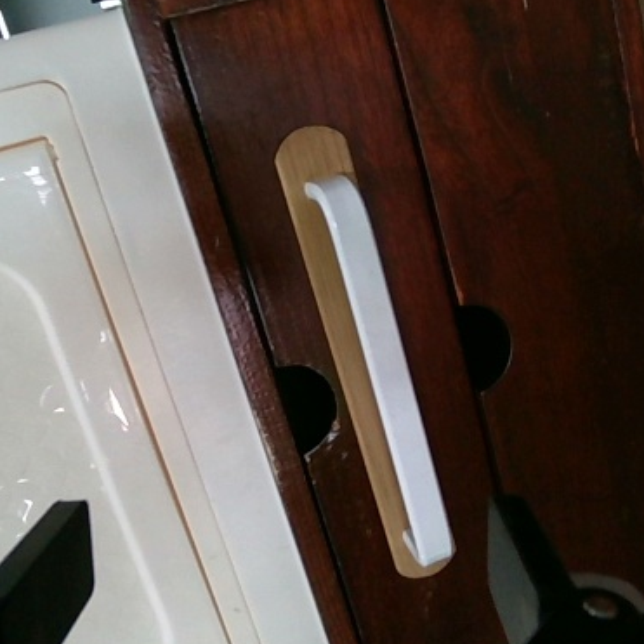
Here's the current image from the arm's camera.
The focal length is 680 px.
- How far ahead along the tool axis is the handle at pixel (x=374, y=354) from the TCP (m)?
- About 0.088 m, forward only.
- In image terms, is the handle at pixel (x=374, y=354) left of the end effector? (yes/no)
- no
